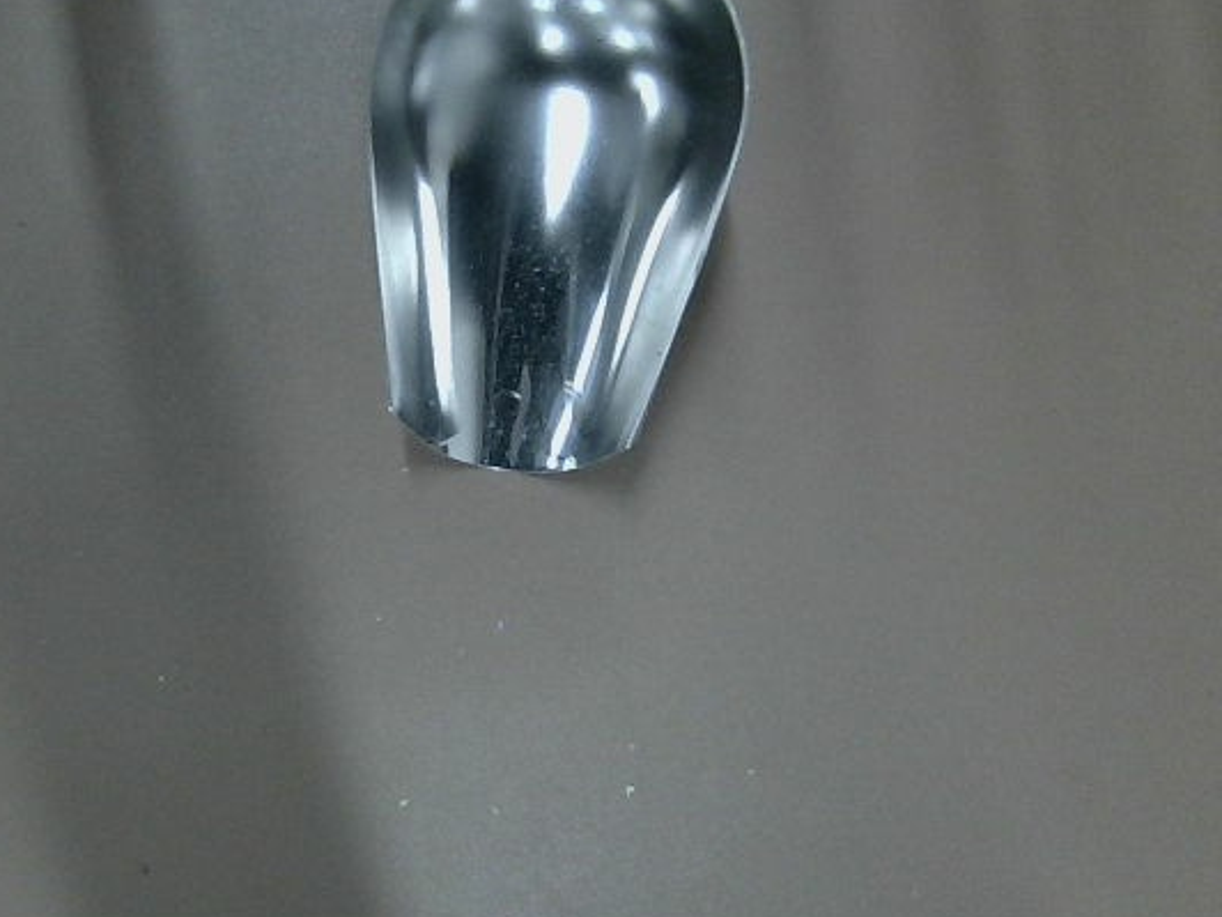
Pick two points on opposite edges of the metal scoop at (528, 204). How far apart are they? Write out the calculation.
Actual size ≈ 9.5 cm
Endpoints: (375, 204), (720, 204)
Apparent size = 720 − 375 = 345 px
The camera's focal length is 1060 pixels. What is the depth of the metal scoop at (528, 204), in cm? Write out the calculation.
Depth = focal length × actual size ÷ apparent size = 1060 × 9.5 ÷ 345 = 29.2 cm
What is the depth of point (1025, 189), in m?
0.32
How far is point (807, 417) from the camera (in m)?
0.32
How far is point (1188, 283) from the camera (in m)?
0.32
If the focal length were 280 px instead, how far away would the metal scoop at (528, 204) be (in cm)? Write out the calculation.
Depth = focal length × actual size ÷ apparent size = 280 × 9.5 ÷ 345 = 7.7 cm
